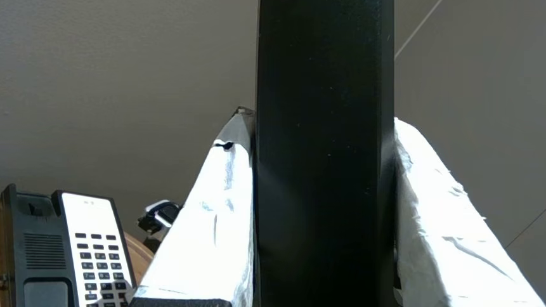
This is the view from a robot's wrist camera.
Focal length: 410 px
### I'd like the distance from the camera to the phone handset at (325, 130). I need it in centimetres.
~8.6 centimetres.

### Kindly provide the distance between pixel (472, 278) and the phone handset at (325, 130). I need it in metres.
~0.039 metres.

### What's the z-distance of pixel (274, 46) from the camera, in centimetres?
~9.0 centimetres.

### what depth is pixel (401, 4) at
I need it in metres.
~0.931 metres.

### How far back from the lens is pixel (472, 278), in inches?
~2.5 inches.

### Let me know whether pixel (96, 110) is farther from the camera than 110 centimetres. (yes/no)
No.

